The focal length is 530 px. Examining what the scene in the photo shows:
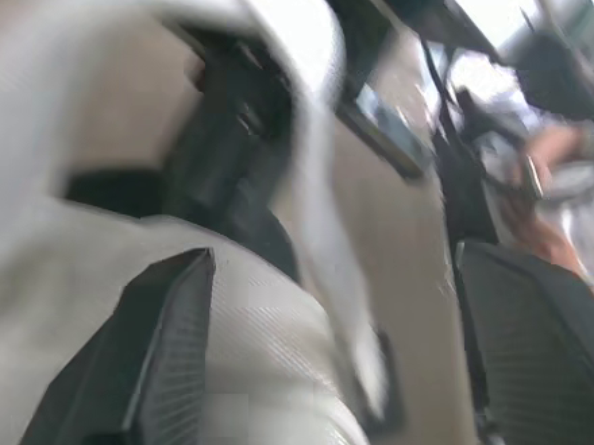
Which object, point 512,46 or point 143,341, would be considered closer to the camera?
point 143,341

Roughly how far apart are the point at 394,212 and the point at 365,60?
0.143 meters

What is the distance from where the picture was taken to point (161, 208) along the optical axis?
143 mm

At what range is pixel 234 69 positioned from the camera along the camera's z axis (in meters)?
0.150

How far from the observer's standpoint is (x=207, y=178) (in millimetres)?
144

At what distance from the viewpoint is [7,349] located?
0.088m

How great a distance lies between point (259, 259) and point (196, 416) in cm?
4.5

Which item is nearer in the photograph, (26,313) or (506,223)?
(26,313)

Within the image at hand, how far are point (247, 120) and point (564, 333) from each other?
4.08 inches

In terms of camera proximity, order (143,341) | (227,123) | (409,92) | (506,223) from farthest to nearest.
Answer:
(506,223) > (409,92) > (227,123) > (143,341)

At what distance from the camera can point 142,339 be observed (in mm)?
69

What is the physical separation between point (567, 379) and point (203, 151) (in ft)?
0.348

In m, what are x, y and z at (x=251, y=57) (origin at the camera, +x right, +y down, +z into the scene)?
(-0.013, -0.046, 0.151)

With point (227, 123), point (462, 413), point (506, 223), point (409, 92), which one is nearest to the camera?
point (227, 123)

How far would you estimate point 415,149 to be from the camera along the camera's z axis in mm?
181

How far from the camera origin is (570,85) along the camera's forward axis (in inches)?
5.23

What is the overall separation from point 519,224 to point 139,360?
0.854m

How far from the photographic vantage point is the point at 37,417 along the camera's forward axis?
0.197 ft

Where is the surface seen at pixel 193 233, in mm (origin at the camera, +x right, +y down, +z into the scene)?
(-25, 3, 128)

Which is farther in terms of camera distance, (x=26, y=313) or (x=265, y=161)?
(x=265, y=161)

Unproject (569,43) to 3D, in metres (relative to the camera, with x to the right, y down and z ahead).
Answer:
(0.061, -0.040, 0.119)

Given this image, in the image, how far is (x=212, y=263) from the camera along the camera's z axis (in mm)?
109

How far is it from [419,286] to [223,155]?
0.505 feet
